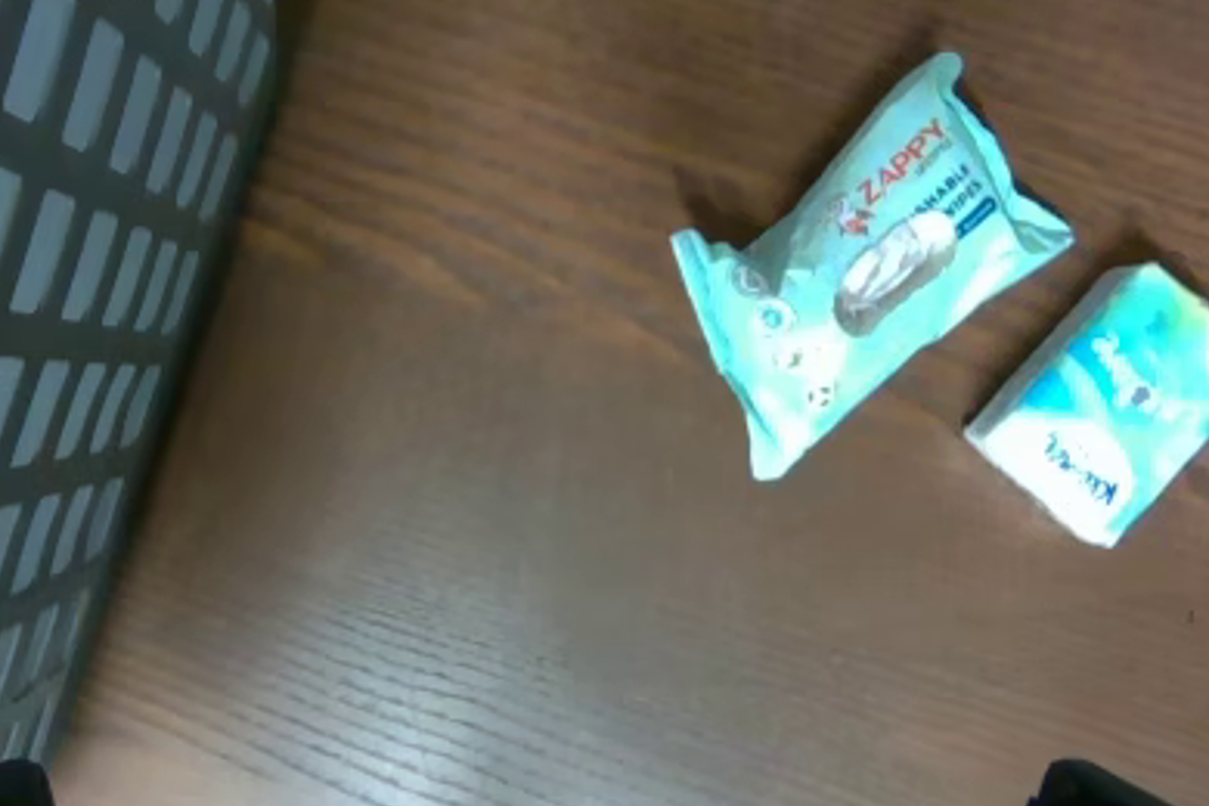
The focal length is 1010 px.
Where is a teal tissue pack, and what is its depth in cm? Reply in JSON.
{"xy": [912, 234], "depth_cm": 29.6}
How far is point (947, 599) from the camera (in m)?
0.34
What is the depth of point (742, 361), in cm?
30.7
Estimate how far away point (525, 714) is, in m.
0.35
